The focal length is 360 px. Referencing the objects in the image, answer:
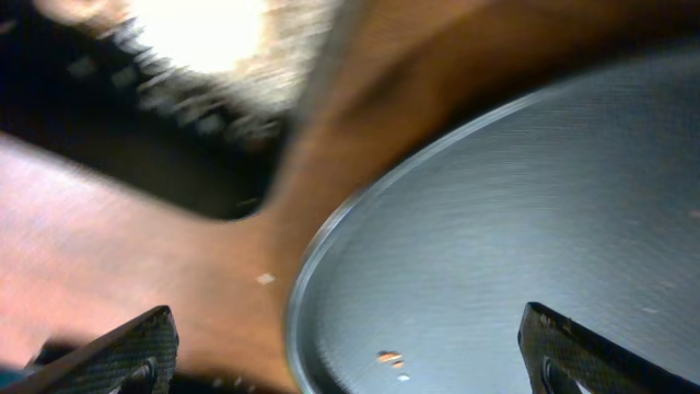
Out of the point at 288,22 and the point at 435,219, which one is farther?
the point at 435,219

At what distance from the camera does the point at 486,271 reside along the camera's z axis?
0.182 metres

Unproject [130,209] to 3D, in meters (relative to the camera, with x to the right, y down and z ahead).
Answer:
(-0.114, 0.006, 0.182)

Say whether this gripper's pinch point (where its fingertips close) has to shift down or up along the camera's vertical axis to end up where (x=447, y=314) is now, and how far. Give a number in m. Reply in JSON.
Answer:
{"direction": "down", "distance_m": 0.034}

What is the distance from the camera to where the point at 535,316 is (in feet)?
0.289

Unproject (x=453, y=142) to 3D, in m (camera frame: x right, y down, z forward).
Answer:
(0.041, -0.022, 0.141)

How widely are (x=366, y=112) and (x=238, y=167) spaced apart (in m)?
0.059

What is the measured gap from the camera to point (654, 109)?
128 millimetres

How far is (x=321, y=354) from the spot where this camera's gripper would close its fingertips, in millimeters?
157

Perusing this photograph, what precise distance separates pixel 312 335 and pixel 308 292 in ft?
0.137

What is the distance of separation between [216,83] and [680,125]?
176 mm

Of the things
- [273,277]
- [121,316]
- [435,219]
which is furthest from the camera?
[121,316]

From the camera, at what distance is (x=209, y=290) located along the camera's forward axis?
0.215 metres

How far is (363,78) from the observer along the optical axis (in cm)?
13.4

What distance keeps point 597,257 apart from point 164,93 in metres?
0.209

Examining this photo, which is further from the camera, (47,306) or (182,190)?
(47,306)

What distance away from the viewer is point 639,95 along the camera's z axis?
0.409 ft

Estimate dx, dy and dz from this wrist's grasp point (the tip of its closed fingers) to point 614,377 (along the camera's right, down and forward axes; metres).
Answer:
(0.048, -0.002, -0.033)

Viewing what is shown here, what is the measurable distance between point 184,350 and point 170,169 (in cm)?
18.0

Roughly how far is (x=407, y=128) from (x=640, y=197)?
0.342 ft

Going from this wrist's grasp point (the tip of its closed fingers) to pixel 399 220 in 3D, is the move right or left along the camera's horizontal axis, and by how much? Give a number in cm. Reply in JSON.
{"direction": "right", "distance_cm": 2.4}

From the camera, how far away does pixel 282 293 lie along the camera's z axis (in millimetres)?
211

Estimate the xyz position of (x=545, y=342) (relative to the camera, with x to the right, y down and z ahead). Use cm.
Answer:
(4.6, 3.4, 8.3)

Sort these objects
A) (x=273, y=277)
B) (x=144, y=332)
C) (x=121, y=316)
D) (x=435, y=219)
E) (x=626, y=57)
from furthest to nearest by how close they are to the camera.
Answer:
(x=121, y=316)
(x=273, y=277)
(x=435, y=219)
(x=626, y=57)
(x=144, y=332)

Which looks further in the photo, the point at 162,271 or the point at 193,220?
the point at 162,271

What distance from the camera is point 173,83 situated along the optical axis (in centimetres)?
13.8

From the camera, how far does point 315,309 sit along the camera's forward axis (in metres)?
0.208
